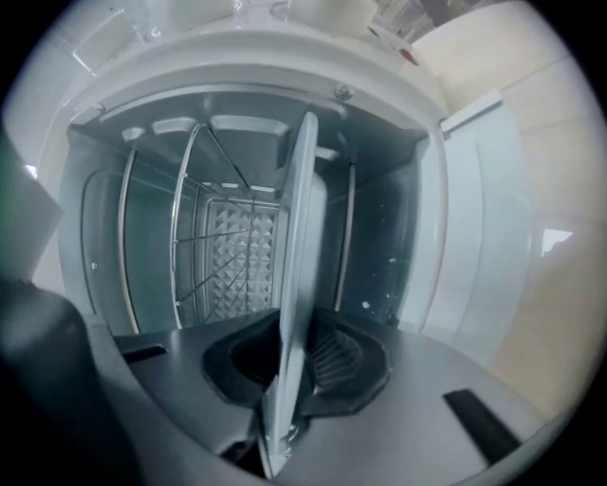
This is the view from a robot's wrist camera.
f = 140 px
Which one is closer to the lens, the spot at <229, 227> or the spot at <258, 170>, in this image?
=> spot at <258, 170>
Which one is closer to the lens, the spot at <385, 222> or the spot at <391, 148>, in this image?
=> spot at <391, 148>
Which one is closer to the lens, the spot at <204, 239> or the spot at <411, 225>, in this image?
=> spot at <411, 225>
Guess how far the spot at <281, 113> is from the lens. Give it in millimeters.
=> 68
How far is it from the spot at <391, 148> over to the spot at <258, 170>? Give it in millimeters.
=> 117
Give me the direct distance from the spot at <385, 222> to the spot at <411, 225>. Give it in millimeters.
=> 25
